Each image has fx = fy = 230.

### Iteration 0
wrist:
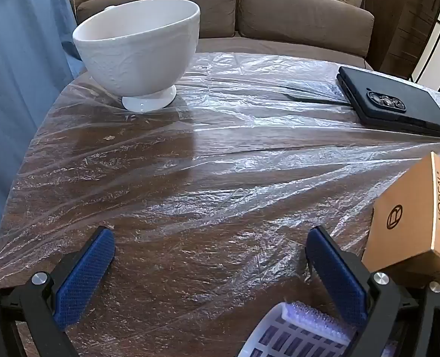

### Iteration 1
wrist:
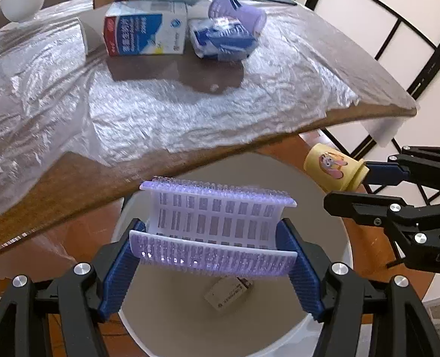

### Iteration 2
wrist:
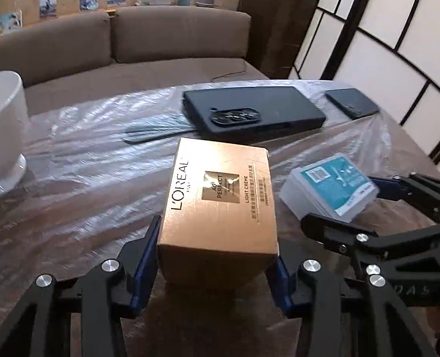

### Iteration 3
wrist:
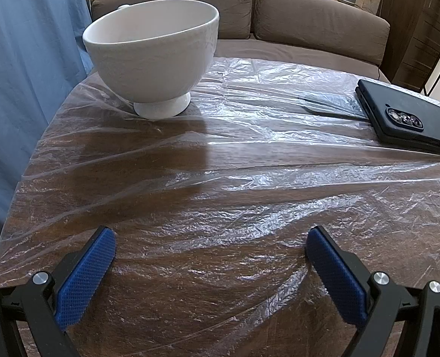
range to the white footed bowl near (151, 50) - 9.5 cm
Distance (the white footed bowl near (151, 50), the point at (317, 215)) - 12.2 cm
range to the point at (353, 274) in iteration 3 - 7.1 cm
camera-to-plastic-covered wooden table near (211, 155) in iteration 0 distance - 13.9 cm
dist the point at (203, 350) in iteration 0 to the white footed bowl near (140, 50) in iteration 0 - 15.7 cm
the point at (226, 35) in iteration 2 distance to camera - 135.0 cm
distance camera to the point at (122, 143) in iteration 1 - 13.8 cm
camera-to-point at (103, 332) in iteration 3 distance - 8.1 cm
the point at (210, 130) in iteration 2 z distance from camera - 18.3 cm
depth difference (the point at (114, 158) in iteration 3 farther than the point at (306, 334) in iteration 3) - 4.8 cm
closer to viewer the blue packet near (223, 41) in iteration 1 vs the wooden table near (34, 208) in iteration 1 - The wooden table
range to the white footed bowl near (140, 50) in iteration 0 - 11.1 cm
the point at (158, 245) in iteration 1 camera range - 7.8 cm
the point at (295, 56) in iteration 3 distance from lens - 110.5 cm
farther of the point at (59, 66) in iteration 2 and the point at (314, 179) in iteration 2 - The point at (59, 66) in iteration 2
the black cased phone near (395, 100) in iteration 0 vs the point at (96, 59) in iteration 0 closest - The point at (96, 59) in iteration 0
